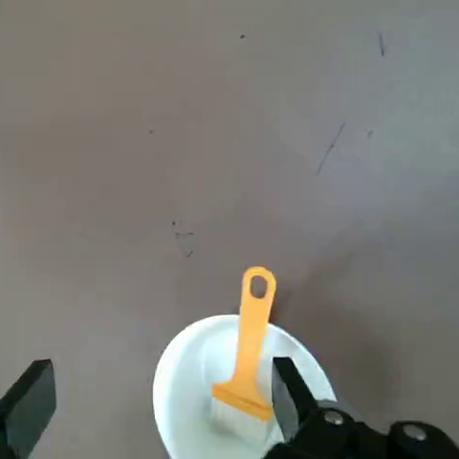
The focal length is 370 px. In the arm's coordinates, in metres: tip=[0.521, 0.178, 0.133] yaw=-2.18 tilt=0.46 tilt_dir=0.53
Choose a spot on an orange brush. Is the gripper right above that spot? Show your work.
Orange brush: pixel (248, 350)
Spot straight below the gripper: (230, 324)
Error right in the image ≈ 0.008 m
Error up in the image ≈ -0.018 m
Image right, in the arm's axes = (cos(yaw), sin(yaw)) = (cos(-2.18), sin(-2.18)) = (-0.572, -0.820)
Image up, in the arm's axes = (-sin(yaw), cos(yaw)) = (0.820, -0.572)
Move = error right × image right + error up × image up = 0.008 × (-0.572, -0.820) + (-0.018) × (0.820, -0.572) = (-0.019, 0.004) m
Target = tip + move = (0.521, 0.178) + (-0.019, 0.004) = (0.502, 0.182) m
Length of the move = √((-0.019)² + 0.004²) = 0.019 m
Lined up (within 0.02 m)? 0.019 < 0.02, so yes
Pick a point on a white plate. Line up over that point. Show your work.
White plate: pixel (195, 382)
Spot straight below the gripper: (230, 324)
Error right in the image ≈ -0.036 m
Error up in the image ≈ -0.050 m
Image right, in the arm's axes = (cos(yaw), sin(yaw)) = (cos(-2.18), sin(-2.18)) = (-0.572, -0.820)
Image up, in the arm's axes = (-sin(yaw), cos(yaw)) = (0.820, -0.572)
Move = error right × image right + error up × image up = -0.036 × (-0.572, -0.820) + (-0.050) × (0.820, -0.572) = (-0.020, 0.058) m
Target = tip + move = (0.521, 0.178) + (-0.020, 0.058) = (0.501, 0.236) m
Length of the move = √((-0.020)² + 0.058²) = 0.061 m
Already lined up (within 0.02 m)? 0.061 ≥ 0.02, so no
